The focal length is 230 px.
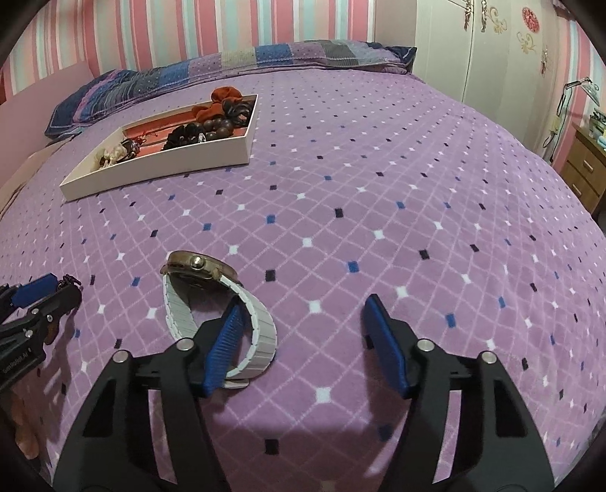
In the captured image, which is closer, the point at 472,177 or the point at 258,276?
the point at 258,276

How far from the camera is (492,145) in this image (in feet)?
1.065

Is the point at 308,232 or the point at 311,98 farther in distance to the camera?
the point at 311,98

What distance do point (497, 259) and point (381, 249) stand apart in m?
0.108

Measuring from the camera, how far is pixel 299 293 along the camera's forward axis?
137 millimetres

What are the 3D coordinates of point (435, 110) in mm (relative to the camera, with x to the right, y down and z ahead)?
(322, -316, 435)

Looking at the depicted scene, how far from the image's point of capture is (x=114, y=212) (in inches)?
7.95

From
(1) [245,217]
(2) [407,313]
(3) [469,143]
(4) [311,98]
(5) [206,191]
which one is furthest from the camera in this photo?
(4) [311,98]

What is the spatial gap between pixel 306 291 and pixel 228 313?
0.053 meters

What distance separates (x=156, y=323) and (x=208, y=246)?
6.9cm

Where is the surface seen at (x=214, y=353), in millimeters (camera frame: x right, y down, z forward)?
(-32, 41, 74)

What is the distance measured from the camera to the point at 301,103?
1.395ft

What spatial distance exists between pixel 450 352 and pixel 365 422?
61mm

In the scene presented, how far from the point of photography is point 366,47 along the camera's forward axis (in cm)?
101.5

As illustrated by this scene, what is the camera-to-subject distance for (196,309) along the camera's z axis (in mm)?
131

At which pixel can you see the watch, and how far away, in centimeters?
[212, 303], 13.4 centimeters

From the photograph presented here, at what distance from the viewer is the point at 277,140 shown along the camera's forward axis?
0.298 m

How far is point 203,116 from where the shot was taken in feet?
1.116
